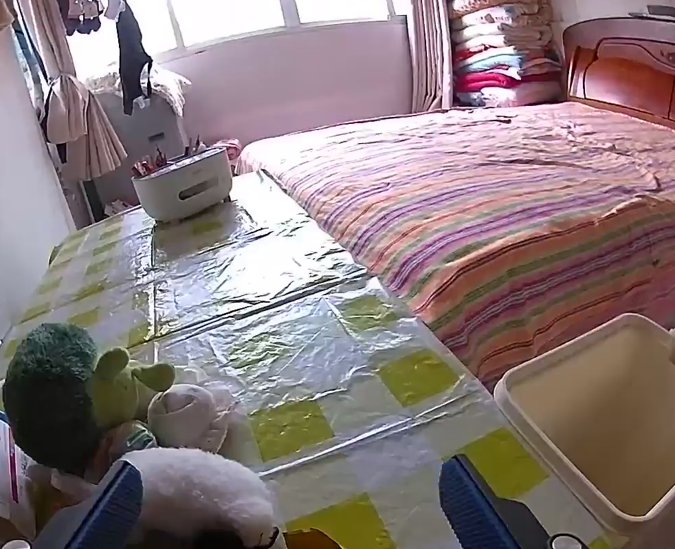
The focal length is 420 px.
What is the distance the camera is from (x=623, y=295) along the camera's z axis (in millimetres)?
607

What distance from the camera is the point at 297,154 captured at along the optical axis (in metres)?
1.267

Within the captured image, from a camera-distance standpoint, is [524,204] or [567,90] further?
[567,90]

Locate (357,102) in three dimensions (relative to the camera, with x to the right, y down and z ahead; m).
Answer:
(0.172, -1.277, 2.943)

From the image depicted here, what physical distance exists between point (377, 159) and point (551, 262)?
1.962ft

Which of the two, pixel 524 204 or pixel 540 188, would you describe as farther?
pixel 540 188

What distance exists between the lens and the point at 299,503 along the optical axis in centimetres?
24.5

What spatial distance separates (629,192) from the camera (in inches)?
26.91

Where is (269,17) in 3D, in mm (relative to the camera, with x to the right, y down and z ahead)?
(-405, -1817, 2534)

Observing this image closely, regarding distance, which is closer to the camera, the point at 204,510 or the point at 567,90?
the point at 204,510

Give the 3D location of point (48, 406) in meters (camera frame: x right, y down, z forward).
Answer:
(-0.190, 0.081, 0.221)

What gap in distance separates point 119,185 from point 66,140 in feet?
1.994

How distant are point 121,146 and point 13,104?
649mm

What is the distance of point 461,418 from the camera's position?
294mm

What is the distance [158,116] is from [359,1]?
69.81 inches

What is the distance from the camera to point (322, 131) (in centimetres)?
160.2

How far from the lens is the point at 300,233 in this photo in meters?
0.672

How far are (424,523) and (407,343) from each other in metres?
0.185

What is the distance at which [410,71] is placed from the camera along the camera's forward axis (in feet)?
9.723

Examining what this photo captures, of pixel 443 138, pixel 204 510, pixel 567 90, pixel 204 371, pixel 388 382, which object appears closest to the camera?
pixel 204 510

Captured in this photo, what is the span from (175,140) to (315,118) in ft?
3.647

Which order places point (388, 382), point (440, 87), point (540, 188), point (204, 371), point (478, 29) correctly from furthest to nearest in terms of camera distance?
point (440, 87), point (478, 29), point (540, 188), point (204, 371), point (388, 382)

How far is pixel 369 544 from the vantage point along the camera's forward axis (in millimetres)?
212
